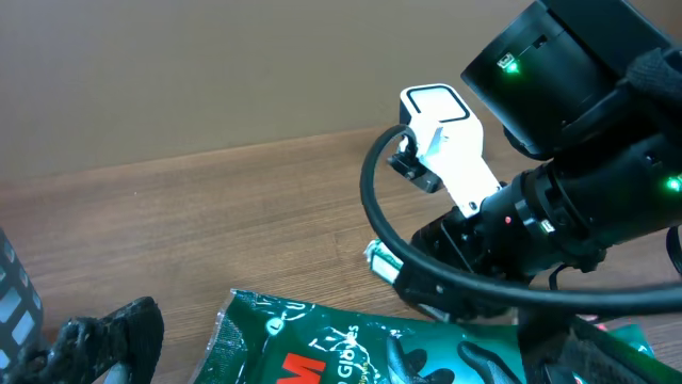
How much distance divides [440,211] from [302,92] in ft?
1.033

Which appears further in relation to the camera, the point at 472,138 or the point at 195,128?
the point at 195,128

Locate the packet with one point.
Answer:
[379, 259]

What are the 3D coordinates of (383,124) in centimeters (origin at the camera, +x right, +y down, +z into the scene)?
(7.4, -12.7, 63.9)

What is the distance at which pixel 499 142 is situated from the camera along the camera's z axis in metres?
0.554

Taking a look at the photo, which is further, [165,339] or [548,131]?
[165,339]

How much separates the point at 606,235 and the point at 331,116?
19.59 inches

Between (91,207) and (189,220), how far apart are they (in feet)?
0.517

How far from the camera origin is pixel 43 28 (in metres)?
0.458

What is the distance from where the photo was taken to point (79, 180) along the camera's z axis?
0.529 metres

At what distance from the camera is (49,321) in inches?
11.96

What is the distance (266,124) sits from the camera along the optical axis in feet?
1.943

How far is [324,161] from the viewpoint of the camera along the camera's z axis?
20.94 inches

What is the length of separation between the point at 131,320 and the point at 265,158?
488mm

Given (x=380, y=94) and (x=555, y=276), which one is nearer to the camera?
(x=555, y=276)

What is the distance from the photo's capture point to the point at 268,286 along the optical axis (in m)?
0.324

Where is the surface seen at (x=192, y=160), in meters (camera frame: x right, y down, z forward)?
(-0.245, -0.053, 0.563)

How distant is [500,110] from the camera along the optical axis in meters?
0.167
